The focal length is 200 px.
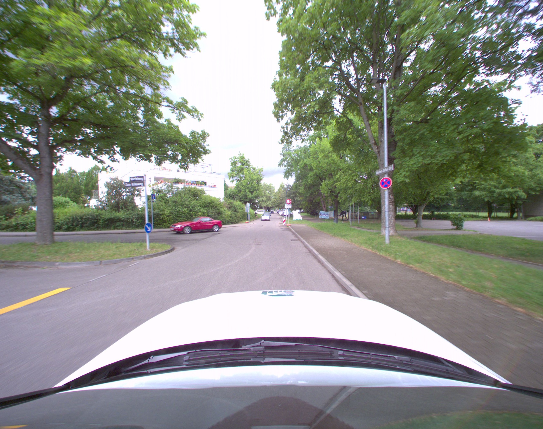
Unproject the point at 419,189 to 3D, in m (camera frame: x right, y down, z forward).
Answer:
(11.48, -1.86, 16.14)

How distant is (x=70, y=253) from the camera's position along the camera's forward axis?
7.11 metres

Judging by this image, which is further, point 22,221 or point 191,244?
point 22,221

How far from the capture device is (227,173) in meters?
51.8

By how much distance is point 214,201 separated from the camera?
23.1 metres

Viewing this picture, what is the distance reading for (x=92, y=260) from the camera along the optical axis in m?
6.27

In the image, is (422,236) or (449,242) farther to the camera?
(422,236)

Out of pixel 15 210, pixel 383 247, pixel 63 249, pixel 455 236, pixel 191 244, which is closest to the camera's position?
pixel 383 247

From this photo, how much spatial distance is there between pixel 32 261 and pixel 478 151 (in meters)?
18.0

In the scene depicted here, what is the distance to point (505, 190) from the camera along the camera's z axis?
91.6 ft

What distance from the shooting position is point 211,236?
14.0 meters

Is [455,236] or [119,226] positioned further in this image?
[119,226]

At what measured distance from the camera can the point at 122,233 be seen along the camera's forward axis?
1504cm

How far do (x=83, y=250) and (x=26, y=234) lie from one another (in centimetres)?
1196

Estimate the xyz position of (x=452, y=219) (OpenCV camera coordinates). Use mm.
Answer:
(16407, 571, 18818)

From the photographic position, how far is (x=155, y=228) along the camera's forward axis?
18.1 meters

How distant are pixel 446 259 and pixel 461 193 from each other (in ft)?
158

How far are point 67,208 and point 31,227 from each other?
1800 cm

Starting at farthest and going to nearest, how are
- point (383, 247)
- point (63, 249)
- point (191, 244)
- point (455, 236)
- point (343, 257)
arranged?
point (455, 236) → point (191, 244) → point (63, 249) → point (383, 247) → point (343, 257)

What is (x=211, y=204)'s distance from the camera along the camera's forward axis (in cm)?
2263

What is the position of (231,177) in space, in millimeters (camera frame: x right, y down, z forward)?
(-10950, -8951, 51099)

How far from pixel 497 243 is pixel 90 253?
19.0 metres

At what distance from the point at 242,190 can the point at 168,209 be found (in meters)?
27.4
